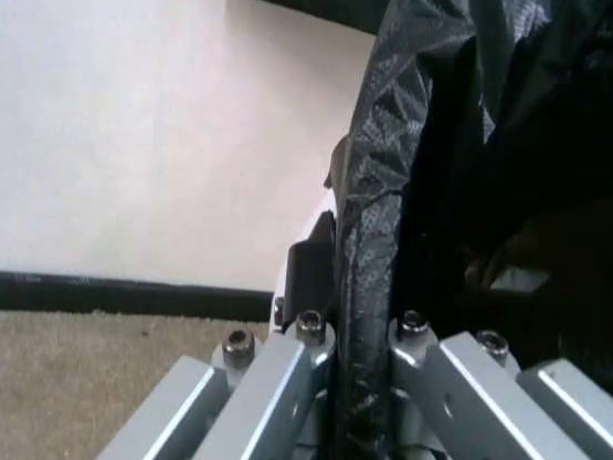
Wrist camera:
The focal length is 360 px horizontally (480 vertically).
Depth of pixel (109,254) from the viewer?
[a] 843 mm
[b] 528 mm
[b]
Estimate how far from the lens pixel (145,113) is.
[a] 238 mm
[b] 126 mm
[c] 449 mm
[c]
Hey, which is nearer the camera, pixel (123,140) or pixel (412,401)?
[a] pixel (123,140)
[b] pixel (412,401)
[b]
depth of pixel (137,447)
[a] 63 mm
[b] 192 mm
[c] 110 mm
[a]
From the camera, how far is pixel (410,351)?
[a] 88 mm
[b] 55 mm
[a]
Looking at this photo, what's the depth of pixel (63,49)?
[a] 190 mm
[b] 397 mm
[b]
From pixel (145,113), how far is pixel (412,401)?
[a] 450 mm
[b] 991 mm
[a]
